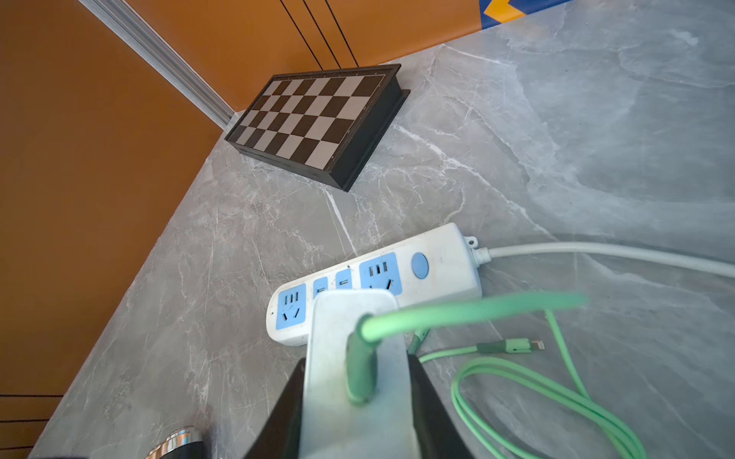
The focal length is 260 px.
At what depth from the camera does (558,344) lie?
160 millimetres

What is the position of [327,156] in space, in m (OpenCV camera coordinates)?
(-0.038, -0.074, 0.301)

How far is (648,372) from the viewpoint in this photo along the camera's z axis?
13.8 cm

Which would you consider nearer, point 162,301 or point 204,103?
point 162,301

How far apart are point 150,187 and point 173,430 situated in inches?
17.80

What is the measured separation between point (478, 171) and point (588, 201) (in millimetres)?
84

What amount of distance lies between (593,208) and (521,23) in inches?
9.61

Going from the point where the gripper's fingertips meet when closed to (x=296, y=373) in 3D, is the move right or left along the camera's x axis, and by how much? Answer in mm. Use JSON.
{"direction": "left", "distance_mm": 21}

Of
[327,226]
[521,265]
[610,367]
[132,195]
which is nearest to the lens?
[610,367]

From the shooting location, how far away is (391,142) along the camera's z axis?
31.6 cm

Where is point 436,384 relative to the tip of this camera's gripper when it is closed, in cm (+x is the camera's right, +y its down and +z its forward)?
(5.4, 5.5, 8.6)

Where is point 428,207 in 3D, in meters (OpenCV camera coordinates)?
(0.067, -0.015, 0.250)

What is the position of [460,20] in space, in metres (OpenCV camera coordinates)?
(0.139, -0.263, 0.355)

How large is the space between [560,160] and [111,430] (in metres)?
0.569

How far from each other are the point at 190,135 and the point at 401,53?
0.515 metres

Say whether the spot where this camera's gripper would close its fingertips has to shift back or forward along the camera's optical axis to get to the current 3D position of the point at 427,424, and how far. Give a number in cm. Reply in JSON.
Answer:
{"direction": "back", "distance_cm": 3.0}

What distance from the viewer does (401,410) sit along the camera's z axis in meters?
0.073

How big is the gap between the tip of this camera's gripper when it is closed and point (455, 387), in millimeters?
114

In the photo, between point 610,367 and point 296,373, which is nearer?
point 296,373

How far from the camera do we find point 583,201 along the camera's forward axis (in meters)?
0.189

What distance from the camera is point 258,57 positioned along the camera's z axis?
20.09 inches

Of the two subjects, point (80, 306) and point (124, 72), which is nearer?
point (80, 306)

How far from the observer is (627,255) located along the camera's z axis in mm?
160

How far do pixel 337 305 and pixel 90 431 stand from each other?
48.7 cm

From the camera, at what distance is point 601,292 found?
0.529 ft

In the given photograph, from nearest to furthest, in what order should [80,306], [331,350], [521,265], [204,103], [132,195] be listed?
1. [331,350]
2. [521,265]
3. [80,306]
4. [132,195]
5. [204,103]

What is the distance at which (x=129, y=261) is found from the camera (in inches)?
19.74
